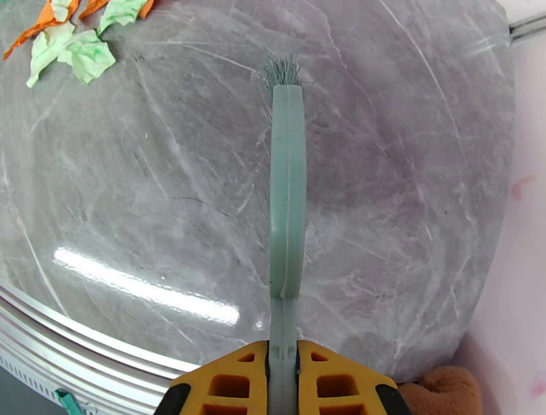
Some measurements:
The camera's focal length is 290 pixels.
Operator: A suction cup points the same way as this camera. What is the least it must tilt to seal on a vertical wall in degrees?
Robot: 79 degrees.
